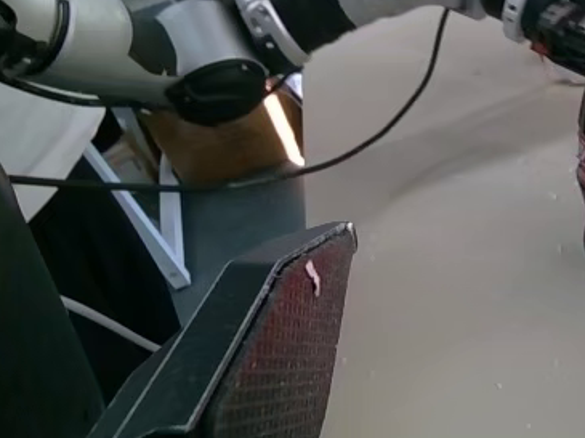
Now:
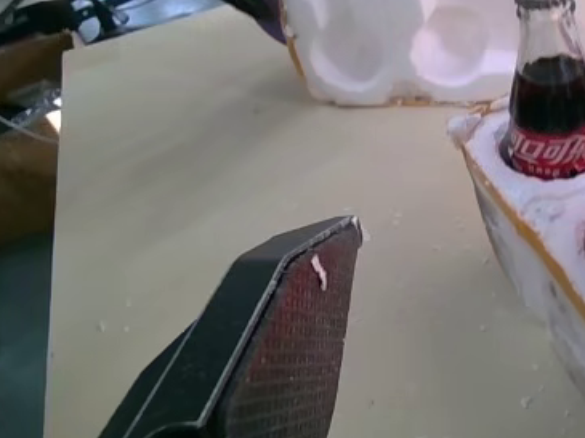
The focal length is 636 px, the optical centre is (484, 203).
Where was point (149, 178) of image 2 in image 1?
[383, 128]
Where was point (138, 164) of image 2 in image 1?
[372, 114]
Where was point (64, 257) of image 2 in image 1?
[314, 190]
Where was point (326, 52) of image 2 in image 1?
hidden
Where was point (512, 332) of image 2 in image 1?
out of view
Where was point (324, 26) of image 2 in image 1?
out of view
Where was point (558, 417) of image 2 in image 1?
out of view
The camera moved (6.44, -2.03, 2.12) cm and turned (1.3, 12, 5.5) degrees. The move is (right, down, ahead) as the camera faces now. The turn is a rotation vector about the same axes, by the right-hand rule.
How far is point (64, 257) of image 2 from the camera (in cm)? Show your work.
Same point in image 1: (314, 190)
Lens distortion: too large to triangulate
Depth by eye ≈ 46.7 cm
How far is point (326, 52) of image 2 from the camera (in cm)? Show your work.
Same point in image 1: hidden, so can't triangulate
Depth by eye ≈ 51.8 cm
